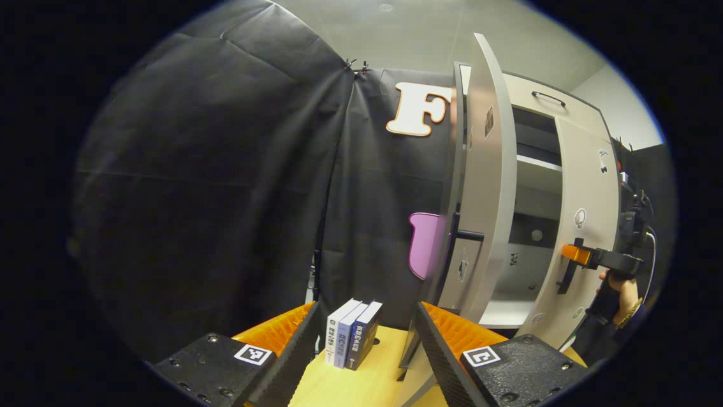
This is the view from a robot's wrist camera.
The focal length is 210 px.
> Pixel (486, 321) is it farther from camera than pixel (333, 174)? Yes or no?
no
> Pixel (524, 158) is it farther from camera than pixel (329, 73)? Yes or no?
no
> Pixel (410, 149) is it farther from camera than pixel (374, 326)? Yes or no?
yes
> the depth at pixel (369, 300) in cm? A rough figure will do. Leave out the unit.
72
